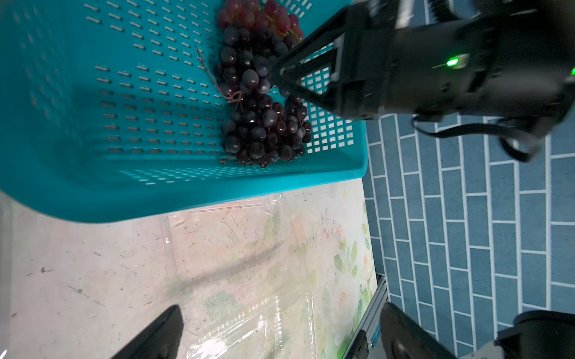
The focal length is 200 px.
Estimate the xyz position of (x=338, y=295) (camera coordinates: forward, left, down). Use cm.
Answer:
(44.1, -12.6, 21.2)

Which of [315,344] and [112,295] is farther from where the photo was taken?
[315,344]

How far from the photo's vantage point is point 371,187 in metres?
0.630

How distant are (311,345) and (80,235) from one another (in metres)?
0.375

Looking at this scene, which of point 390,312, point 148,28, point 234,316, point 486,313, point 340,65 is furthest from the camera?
point 486,313

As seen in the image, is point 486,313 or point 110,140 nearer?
point 110,140

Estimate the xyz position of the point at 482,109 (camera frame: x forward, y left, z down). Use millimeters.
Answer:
(113, -113, -44)

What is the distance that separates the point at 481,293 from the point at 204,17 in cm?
79.4

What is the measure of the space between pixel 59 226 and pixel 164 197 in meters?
0.114

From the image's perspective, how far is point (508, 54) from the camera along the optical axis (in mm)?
98

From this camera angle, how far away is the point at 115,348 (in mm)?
168

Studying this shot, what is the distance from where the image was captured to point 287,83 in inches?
7.52

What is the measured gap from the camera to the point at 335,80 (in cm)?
14.2

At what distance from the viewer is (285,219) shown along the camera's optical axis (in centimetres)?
32.8

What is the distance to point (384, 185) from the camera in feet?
1.979

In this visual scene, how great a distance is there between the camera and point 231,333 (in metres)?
0.247

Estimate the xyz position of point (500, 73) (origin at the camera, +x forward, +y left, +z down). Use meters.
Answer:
(0.099, -0.108, -0.055)

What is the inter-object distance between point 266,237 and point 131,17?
0.266 meters

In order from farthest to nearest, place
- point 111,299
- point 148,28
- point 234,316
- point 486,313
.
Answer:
point 486,313
point 234,316
point 148,28
point 111,299

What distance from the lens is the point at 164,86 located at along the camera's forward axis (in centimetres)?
20.3

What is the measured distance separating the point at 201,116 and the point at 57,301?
0.191m

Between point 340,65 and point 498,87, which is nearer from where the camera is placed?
point 498,87

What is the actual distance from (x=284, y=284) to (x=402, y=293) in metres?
0.535
